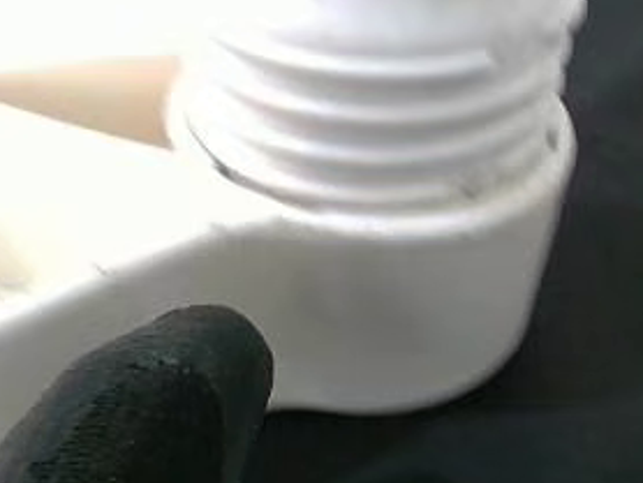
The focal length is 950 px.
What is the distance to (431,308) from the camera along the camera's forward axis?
0.15m

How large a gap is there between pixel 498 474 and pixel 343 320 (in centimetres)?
3.8

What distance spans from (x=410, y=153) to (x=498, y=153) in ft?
0.05

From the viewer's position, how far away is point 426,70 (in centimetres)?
13.2

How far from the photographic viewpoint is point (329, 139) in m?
0.14

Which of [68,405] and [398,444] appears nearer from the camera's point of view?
[68,405]

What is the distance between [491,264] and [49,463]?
95 millimetres

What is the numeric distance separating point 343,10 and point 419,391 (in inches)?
2.80

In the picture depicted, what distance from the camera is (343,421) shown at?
0.17 m

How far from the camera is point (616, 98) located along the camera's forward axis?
0.852 feet

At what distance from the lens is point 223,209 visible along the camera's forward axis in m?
0.14

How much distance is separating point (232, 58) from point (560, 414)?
0.279 ft

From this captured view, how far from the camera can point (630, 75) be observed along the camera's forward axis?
0.884 feet

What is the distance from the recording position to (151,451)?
76mm

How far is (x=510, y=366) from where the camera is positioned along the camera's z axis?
0.18 meters

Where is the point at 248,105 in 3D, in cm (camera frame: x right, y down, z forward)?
(-1.0, -2.0, 14.2)

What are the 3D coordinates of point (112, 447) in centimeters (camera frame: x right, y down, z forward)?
(-1.5, 1.5, 7.4)

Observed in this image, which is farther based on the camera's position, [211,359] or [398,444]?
[398,444]

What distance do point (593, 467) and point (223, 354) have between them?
9.2 cm

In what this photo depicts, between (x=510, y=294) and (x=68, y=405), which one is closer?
(x=68, y=405)

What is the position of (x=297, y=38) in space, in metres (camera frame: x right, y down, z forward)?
(-0.003, -0.028, 0.133)
